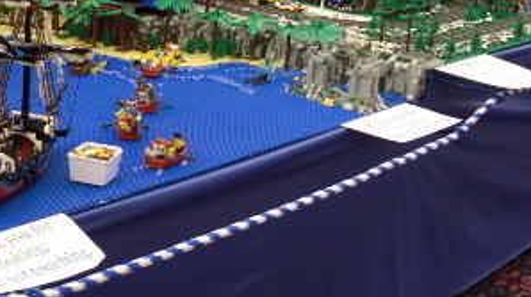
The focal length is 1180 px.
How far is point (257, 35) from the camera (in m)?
3.006
